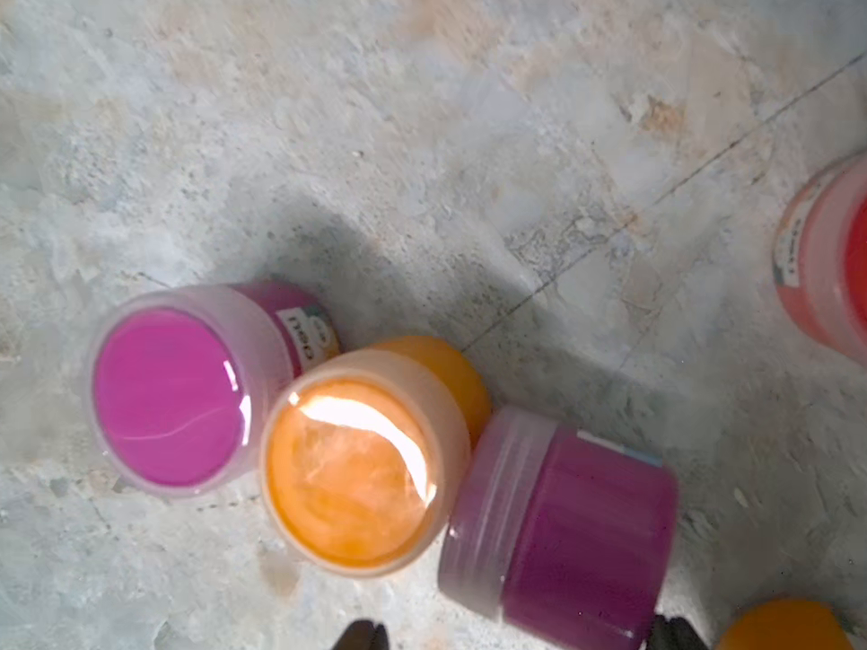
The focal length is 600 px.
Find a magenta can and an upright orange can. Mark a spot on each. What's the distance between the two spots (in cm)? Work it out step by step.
Magenta can: at (561, 536), depth ≈ 9.5 cm
Upright orange can: at (351, 475), depth ≈ 9.8 cm
Gap across the image ≈ 3.5 cm
Depth gap = 9.8 − 9.5 = 0.3 cm
Straight-line distance = √(gap across the image² + depth gap²) = √(3.5² + 0.3²) = 3.5 cm
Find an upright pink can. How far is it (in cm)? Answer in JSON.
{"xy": [175, 397], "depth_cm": 10.2}
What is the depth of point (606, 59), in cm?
11.7
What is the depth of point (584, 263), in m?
0.12
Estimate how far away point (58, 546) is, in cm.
14.9
